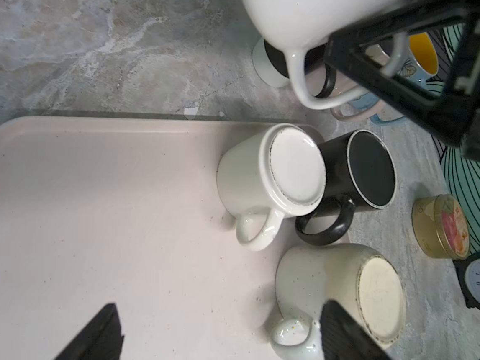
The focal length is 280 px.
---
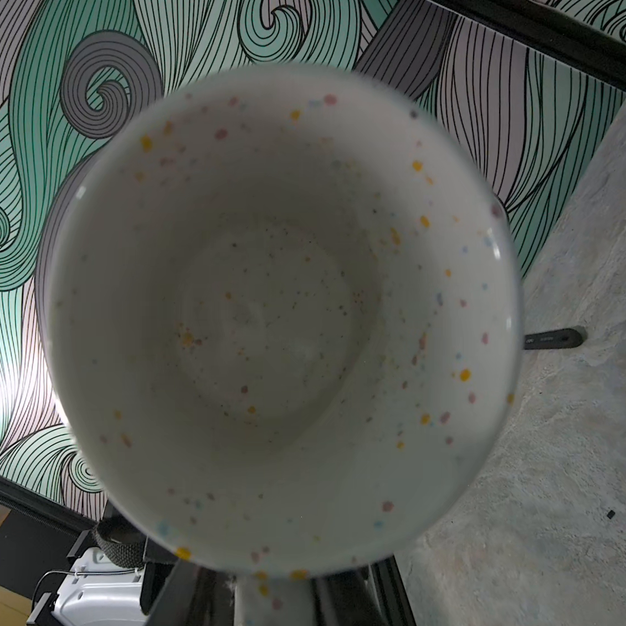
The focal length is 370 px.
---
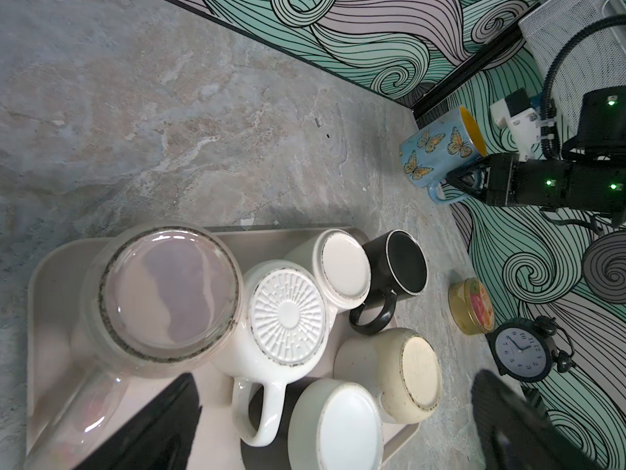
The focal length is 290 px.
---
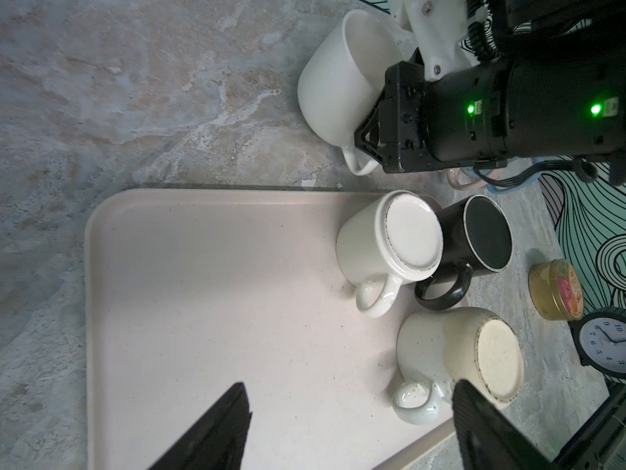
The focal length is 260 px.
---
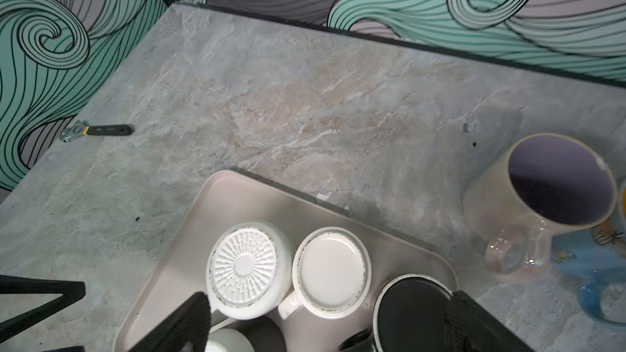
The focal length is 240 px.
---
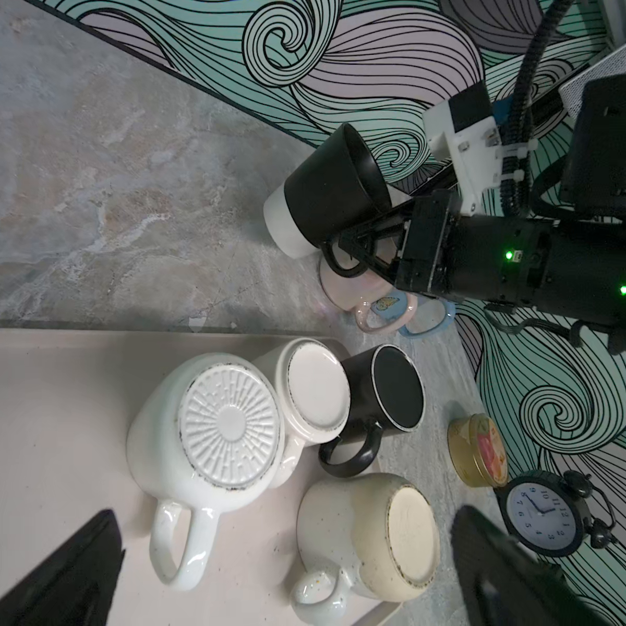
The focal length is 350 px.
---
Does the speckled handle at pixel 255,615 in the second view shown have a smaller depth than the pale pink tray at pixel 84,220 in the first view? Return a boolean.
True
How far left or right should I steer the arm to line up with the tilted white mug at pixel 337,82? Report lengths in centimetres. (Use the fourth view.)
0.8 cm to the left.
